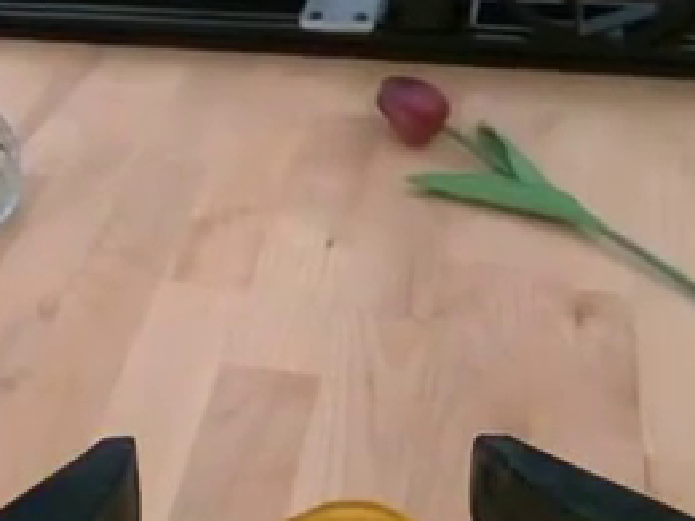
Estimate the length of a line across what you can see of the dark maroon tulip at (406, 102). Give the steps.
Real size ≈ 4.6 cm
Edges: (384, 80), (437, 133)
Apparent size = √((437 − 384)² + (133 − 80)²) = 75 px
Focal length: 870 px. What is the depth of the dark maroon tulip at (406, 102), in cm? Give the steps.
Distance from the camera = focal length × real size / apparent size = 870 × 4.6 / 75 = 53.4 cm
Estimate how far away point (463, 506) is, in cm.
35.4
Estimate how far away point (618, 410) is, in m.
0.380
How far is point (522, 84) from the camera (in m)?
0.561
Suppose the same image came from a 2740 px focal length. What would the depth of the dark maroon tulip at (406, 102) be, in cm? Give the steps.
Distance from the camera = focal length × real size / apparent size = 2740 × 4.6 / 75 = 168.1 cm
